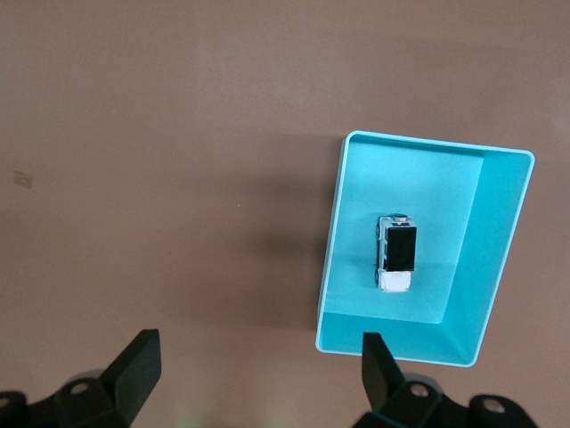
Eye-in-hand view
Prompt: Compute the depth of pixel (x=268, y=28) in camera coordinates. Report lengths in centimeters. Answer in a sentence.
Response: Measured from the camera, pixel (x=268, y=28) is 48.9 cm away.

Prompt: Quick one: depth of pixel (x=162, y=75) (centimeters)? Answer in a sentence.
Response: From the lens, pixel (x=162, y=75) is about 50.8 cm away.

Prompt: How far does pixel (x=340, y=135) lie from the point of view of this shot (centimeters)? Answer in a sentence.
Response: The distance from the camera to pixel (x=340, y=135) is 52.5 cm.

